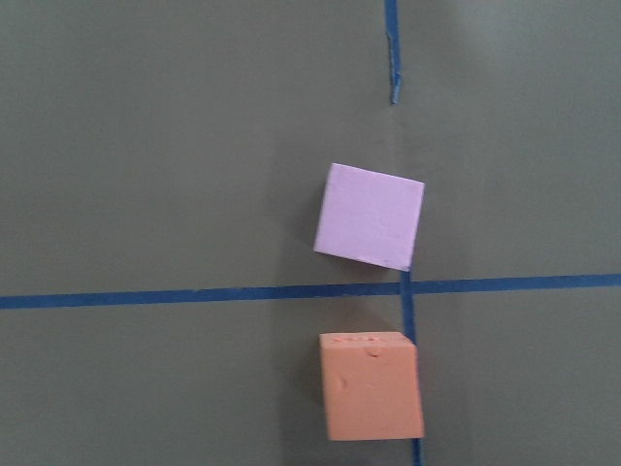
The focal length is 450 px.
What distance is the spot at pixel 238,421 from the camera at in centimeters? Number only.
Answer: 33.9
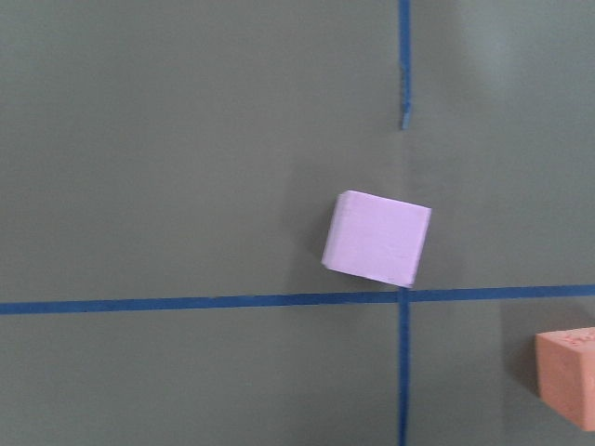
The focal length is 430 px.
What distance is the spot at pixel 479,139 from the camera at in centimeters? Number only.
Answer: 37.4
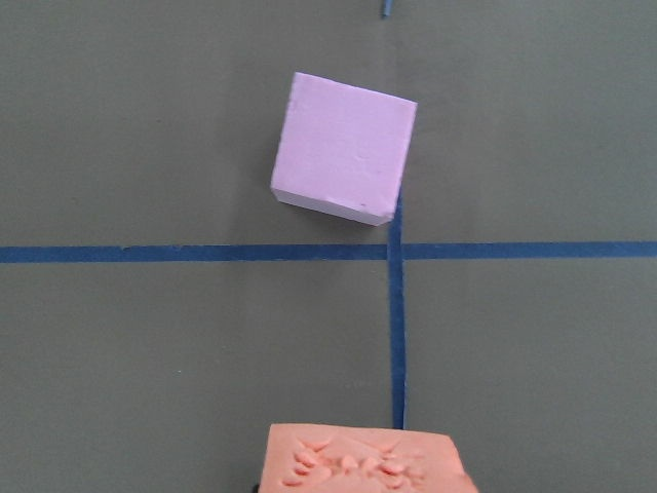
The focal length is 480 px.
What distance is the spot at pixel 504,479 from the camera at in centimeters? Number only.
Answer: 29.7
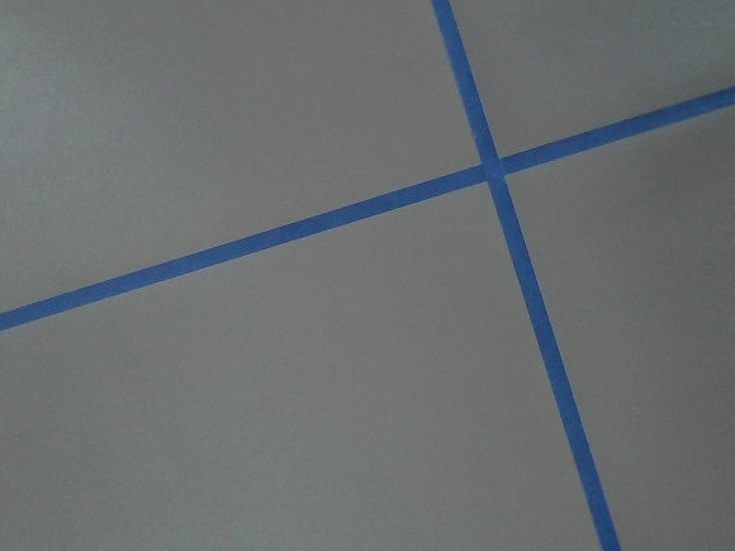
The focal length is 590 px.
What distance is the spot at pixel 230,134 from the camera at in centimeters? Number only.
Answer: 34.5
